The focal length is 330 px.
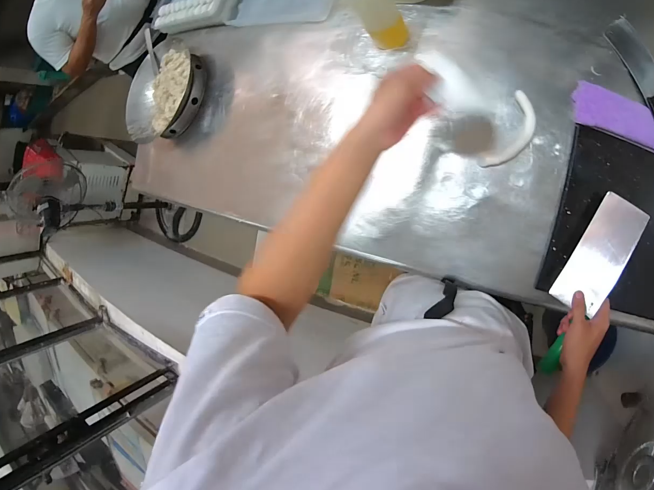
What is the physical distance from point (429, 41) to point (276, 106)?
347 millimetres

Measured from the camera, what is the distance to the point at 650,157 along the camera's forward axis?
1.155ft

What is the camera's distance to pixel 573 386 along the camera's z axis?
35.2cm

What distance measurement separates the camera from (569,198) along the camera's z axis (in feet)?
1.444

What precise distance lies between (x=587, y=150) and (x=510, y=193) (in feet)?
0.548

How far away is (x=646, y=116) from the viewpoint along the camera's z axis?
349 mm

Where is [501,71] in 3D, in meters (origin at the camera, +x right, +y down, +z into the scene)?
(0.304, -0.325, 0.481)

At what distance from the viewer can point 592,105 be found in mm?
405

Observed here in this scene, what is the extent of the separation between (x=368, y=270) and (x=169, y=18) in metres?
1.241

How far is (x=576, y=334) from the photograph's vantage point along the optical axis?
36.6cm

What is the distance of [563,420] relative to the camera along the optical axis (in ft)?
1.162

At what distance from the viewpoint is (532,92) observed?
458mm

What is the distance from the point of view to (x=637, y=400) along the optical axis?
0.572 meters

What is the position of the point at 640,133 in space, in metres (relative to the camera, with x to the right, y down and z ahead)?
(0.543, -0.208, 0.359)

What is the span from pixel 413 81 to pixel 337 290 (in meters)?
1.291

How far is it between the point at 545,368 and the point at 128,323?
127.3 cm

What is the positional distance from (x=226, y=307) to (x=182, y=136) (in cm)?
68.9

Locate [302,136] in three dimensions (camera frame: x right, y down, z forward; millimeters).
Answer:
(-55, -221, 652)
